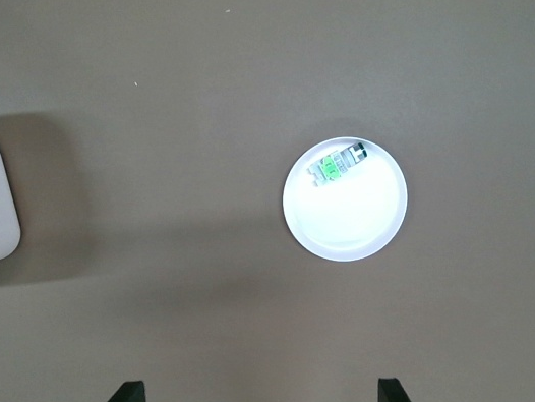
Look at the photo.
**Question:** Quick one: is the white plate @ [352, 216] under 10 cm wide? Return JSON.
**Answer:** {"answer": false}

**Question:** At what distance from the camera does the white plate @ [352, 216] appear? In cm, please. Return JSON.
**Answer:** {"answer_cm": 60.4}

